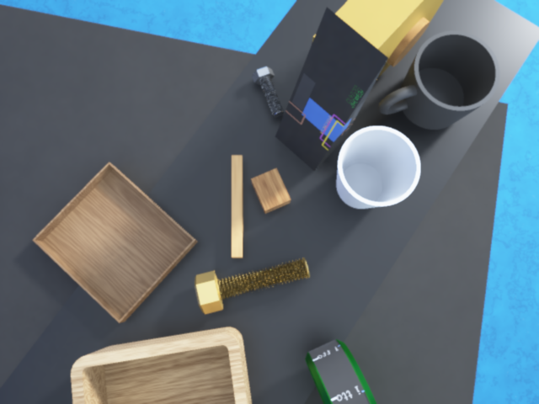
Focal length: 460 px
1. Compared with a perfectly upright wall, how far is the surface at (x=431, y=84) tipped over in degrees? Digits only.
90
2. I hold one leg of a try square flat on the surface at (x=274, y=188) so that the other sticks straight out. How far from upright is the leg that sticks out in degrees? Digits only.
0
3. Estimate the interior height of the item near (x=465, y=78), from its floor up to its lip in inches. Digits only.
2.3
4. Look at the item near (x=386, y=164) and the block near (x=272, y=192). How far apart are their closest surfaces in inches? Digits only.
1.8
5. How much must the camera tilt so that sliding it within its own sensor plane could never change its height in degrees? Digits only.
10
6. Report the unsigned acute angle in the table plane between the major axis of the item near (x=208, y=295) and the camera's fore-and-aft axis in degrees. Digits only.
72
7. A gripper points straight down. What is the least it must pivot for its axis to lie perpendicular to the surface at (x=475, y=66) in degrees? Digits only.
86
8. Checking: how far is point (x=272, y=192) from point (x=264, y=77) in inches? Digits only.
4.6
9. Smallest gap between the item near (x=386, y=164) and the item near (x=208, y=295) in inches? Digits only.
2.6
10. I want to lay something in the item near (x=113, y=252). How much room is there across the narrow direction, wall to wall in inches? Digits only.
3.8
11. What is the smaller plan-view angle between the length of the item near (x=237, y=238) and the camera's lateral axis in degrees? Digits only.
89
